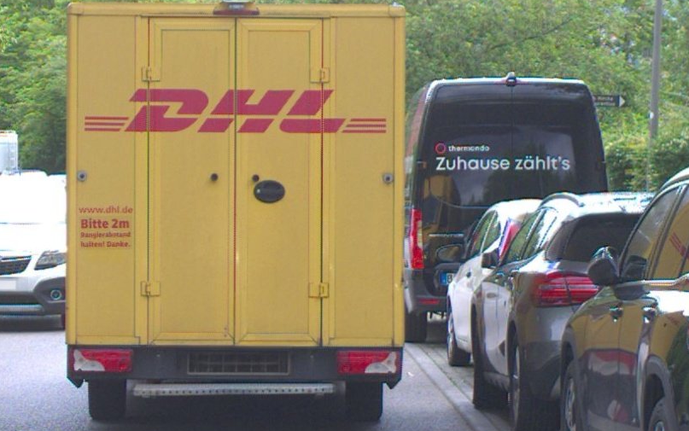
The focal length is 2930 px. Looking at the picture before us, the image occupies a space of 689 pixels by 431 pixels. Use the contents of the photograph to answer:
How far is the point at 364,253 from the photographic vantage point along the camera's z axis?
17.6m

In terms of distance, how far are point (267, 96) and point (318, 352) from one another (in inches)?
61.3

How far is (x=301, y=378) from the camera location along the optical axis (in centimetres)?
1763

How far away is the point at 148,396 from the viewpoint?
57.8 ft

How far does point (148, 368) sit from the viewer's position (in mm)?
17564

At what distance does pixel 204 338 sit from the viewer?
17593mm

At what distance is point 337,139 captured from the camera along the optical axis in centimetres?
1760

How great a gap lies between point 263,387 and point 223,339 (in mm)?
381

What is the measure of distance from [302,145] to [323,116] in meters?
0.22

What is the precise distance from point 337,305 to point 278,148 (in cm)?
100

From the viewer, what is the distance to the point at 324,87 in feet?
57.7

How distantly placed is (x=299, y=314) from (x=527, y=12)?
3447 cm

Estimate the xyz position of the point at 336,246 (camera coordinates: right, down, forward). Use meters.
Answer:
(-0.05, 0.18, 17.63)

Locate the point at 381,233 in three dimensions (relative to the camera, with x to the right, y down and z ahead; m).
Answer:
(0.22, 0.11, 17.60)

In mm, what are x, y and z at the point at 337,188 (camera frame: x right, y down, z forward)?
(-42, -163, 17605)

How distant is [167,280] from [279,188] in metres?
0.87

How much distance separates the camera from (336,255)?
694 inches

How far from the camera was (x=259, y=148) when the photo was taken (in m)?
17.4
